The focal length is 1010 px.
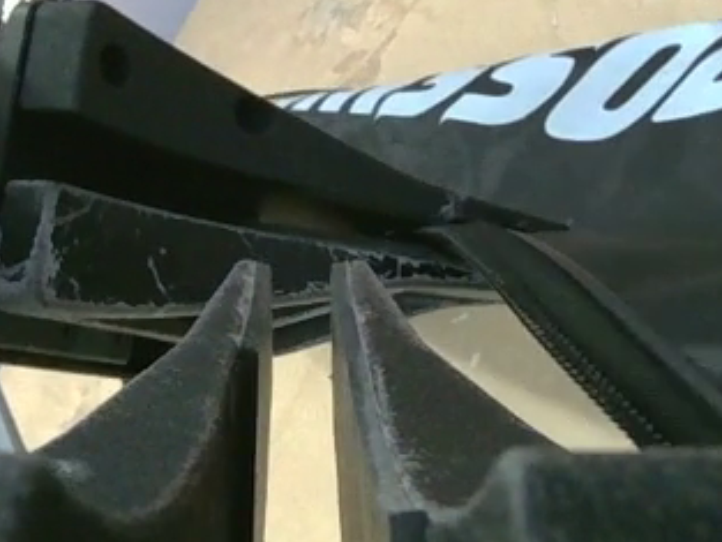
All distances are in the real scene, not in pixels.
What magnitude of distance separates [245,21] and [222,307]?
23.74 inches

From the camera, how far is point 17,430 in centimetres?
74.1

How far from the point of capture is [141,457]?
7.7cm

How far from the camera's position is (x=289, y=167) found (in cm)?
19.6

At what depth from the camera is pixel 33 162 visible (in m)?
0.172

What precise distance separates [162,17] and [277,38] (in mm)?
216

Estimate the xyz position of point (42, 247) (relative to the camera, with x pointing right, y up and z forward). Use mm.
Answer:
(-52, 4, 161)

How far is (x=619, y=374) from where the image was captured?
0.487 feet

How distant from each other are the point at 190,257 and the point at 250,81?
48.8 centimetres

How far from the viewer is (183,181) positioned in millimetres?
186

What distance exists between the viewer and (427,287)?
221 mm

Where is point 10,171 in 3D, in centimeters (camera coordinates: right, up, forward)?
(-6.0, 1.7, 16.7)

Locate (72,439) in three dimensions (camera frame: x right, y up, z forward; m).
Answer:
(-0.024, -0.014, 0.084)

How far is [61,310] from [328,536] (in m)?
0.283

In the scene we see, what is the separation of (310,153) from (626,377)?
80 mm

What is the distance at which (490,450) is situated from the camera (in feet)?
0.266

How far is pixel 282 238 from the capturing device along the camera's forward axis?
19.5 cm
